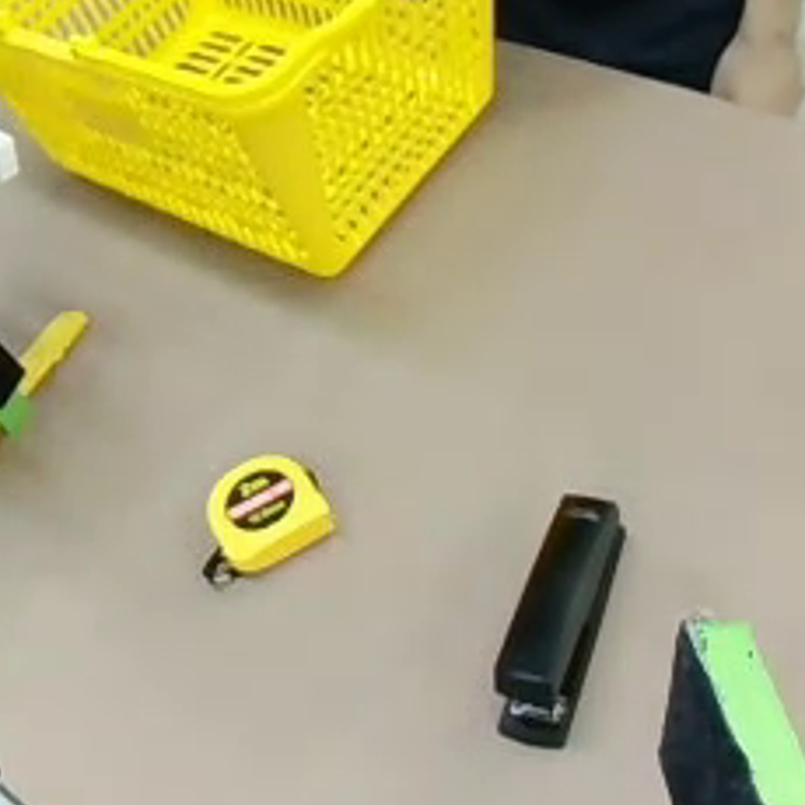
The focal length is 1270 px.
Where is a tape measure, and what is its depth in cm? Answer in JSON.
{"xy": [264, 509], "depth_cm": 66.9}
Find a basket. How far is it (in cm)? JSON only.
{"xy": [225, 1], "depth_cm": 99.1}
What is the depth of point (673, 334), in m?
0.692
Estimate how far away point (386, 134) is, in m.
0.748
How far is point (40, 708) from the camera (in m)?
0.643
